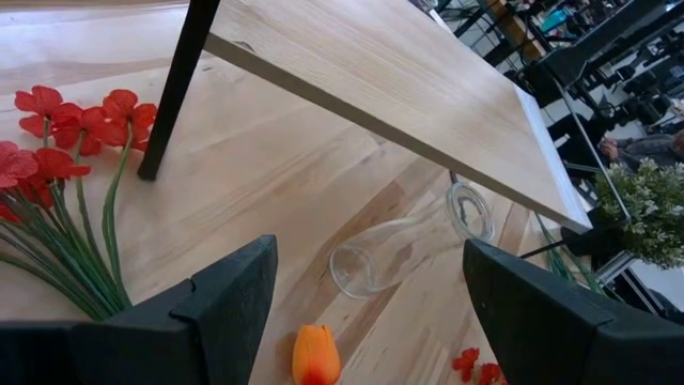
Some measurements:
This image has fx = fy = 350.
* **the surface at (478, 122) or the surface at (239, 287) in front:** the surface at (239, 287)
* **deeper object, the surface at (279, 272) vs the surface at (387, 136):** the surface at (279, 272)
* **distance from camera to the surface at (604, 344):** 0.06 metres
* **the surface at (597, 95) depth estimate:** 2.14 metres
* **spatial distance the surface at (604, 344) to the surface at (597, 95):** 2.67 metres
